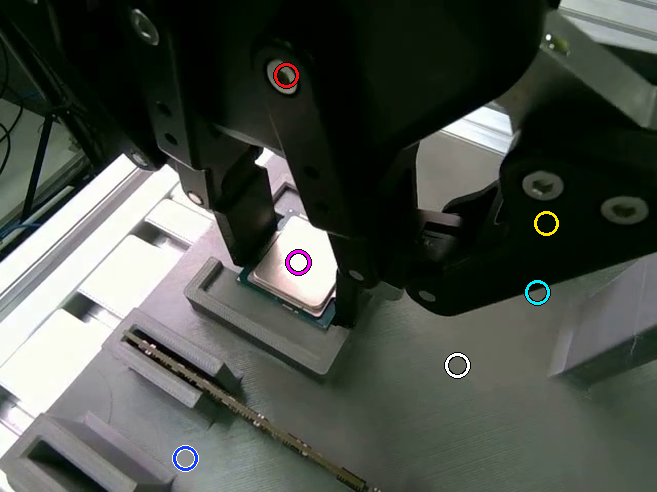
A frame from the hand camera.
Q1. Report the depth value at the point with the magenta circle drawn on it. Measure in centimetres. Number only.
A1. 14.8

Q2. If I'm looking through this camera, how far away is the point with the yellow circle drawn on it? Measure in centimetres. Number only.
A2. 7.5

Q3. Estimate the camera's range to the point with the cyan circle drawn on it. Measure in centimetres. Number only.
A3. 15.8

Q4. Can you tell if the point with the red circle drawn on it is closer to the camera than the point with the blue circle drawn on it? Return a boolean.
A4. true

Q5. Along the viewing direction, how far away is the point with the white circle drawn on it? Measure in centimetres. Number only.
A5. 14.3

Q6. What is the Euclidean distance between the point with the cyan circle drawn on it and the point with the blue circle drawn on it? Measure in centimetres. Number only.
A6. 13.9

